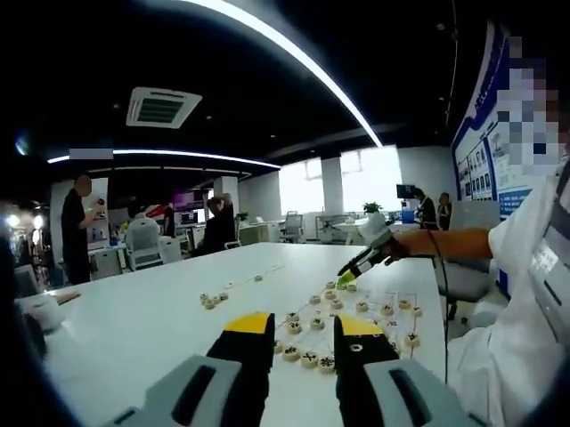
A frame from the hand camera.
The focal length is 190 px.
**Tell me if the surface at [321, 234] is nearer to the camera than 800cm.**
Yes

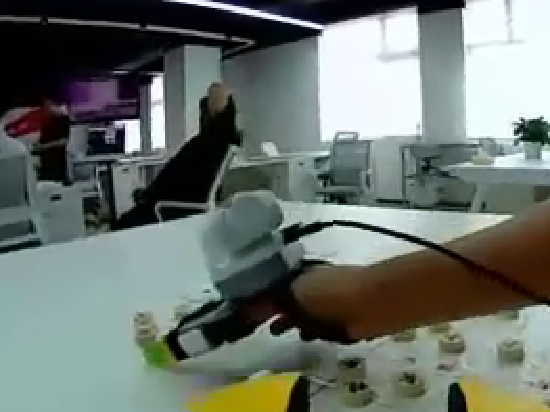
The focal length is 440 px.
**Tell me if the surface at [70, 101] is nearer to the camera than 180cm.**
No

